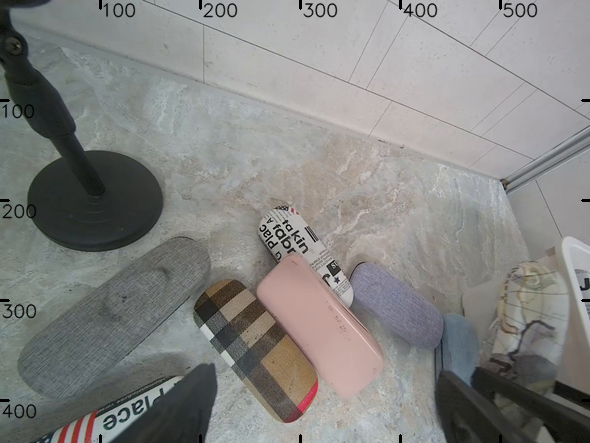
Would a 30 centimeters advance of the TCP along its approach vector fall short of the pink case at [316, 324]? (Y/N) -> N
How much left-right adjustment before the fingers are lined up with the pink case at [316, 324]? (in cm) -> left by 1.2
